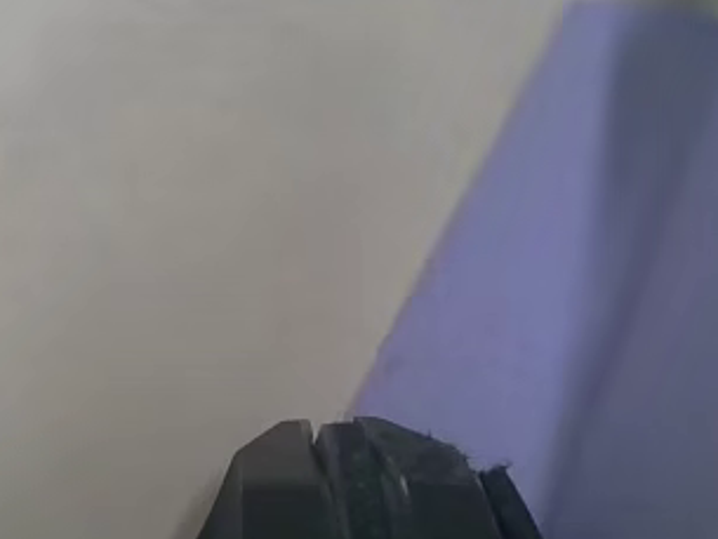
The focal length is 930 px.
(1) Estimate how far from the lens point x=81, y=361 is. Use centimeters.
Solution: 10.3cm.
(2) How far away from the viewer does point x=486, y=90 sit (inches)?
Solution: About 5.2in from the camera.
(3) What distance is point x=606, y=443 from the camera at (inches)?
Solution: About 3.9in from the camera.
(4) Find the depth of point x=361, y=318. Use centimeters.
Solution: About 10.8cm from the camera.
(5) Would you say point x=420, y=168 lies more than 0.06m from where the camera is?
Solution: yes
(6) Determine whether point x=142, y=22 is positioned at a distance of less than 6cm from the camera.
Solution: no
